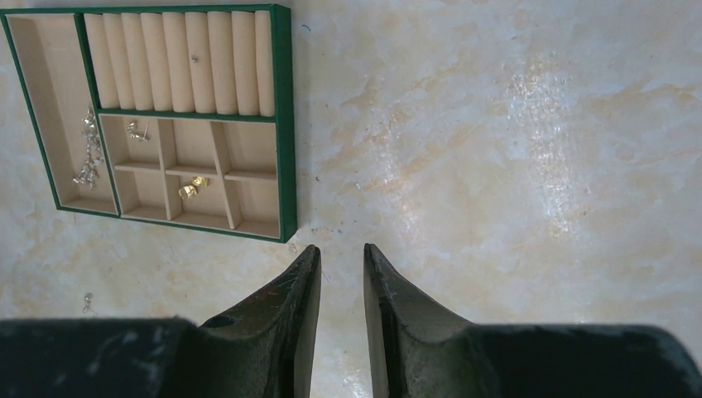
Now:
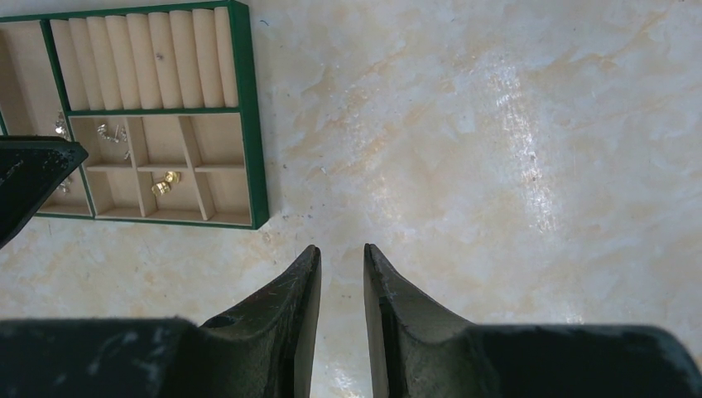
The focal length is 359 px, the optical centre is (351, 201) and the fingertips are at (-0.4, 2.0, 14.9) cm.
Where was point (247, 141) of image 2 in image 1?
[280, 151]
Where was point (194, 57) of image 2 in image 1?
[230, 62]
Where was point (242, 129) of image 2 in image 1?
[276, 140]
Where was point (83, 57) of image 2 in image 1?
[115, 54]
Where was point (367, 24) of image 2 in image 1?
[418, 36]
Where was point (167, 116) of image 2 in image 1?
[199, 120]
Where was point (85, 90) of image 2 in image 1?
[116, 88]
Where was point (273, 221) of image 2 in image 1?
[301, 233]
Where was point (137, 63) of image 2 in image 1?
[170, 64]
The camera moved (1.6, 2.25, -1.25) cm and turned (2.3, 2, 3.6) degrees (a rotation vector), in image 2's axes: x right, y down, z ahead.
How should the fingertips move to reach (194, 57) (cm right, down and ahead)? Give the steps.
Same point in image 1: (230, 62)
Lens distortion: small
Without the rotation = (230, 62) rotated by (-2.3, -2, -3.6) degrees = (210, 85)
Parallax in y = 85 - 57 = 28 px
Pixels from centre = 85 - 201 = -116 px
Depth = (focal length * move down - pixels from centre * move ahead) / parallax = (359 * 2.25 - (-116) * (-1.25)) / 28 = (807.75 - 145) / 28 = 662.75 / 28 = 23.7 cm
Right of the camera: about -10.5 cm
Down from the camera: about -9.6 cm
From the fingertips = (right, down, depth) - fingertips = (-10.5, -9.6, 23.7) - (-0.4, 2.0, 14.9) = (-10.1, -11.6, 8.8) cm
Between the fingers? no
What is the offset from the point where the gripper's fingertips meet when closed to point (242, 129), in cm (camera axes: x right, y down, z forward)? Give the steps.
Same point in image 1: (276, 140)
Lens distortion: small
Without the rotation = (276, 140) rotated by (-2.3, -2, -3.6) degrees = (260, 160)
Parallax in y = 160 - 129 = 31 px
Pixels from centre = 160 - 201 = -41 px
Depth = (focal length * move down - pixels from centre * move ahead) / parallax = (359 * 2.25 - (-41) * (-1.25)) / 31 = (807.75 - 51.25) / 31 = 756.5 / 31 = 24.4 cm
Right of the camera = (x - centre x) * depth / focal length = (242 - 351) * 24.4 / 359 = -7.4 cm
Down from the camera = (y - centre y) * depth / focal length = (129 - 201) * 24.4 / 359 = -4.9 cm
From the fingertips = (right, down, depth) - fingertips = (-7.4, -4.9, 24.4) - (-0.4, 2.0, 14.9) = (-7.0, -6.9, 9.5) cm
Between the fingers? no
